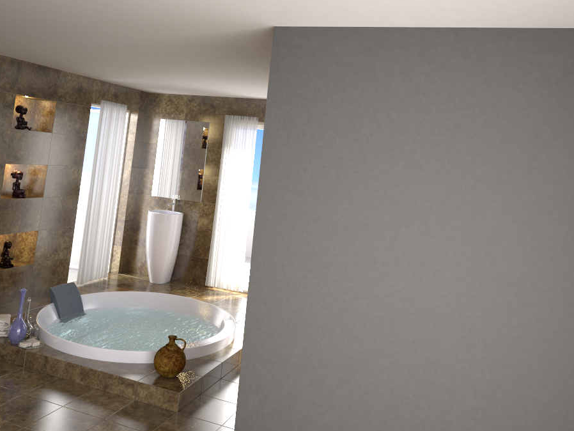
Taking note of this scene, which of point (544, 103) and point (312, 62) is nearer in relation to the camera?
point (544, 103)

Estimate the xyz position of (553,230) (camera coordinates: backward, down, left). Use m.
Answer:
(-2.65, 0.06, -1.22)

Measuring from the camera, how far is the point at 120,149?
7.21 meters

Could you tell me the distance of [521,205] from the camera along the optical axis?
8.79ft

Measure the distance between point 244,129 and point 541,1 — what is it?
5275mm

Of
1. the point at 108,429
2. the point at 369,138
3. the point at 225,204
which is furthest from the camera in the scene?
the point at 225,204

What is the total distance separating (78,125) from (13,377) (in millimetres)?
3111

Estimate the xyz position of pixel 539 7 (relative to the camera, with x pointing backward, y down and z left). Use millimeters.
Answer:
(-2269, -877, -1086)

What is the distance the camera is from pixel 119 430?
3.74m

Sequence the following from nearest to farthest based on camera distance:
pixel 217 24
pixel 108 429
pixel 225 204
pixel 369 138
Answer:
pixel 369 138 → pixel 217 24 → pixel 108 429 → pixel 225 204

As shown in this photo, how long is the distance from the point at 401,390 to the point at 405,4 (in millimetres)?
1845

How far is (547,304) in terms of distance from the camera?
2.68m

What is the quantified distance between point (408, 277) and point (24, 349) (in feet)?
10.3

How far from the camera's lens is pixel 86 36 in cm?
384

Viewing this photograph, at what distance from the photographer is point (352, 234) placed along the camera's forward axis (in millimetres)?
2954

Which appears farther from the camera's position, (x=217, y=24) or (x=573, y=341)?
(x=217, y=24)

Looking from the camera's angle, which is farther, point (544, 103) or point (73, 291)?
point (73, 291)

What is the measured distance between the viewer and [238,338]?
528cm

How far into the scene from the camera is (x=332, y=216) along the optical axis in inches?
117

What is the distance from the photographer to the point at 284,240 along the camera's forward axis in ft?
10.1

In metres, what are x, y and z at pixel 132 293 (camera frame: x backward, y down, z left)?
(-6.10, 0.80, 1.63)

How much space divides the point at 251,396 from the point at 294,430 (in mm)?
274

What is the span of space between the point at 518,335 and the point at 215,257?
201 inches
